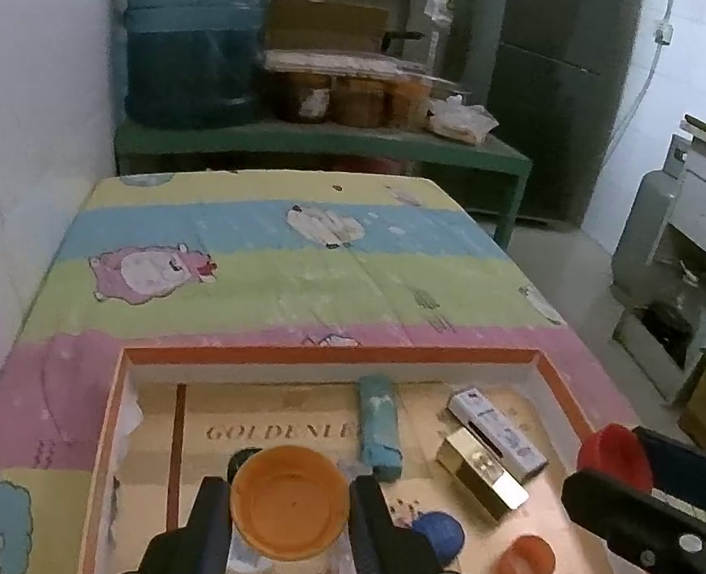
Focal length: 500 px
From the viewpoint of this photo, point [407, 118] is 971 mm away.
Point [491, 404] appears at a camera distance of 326 mm.
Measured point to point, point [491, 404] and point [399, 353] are 74 mm apart.
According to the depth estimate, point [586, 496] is 130 mm from the camera.
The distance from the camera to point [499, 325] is 438 mm.
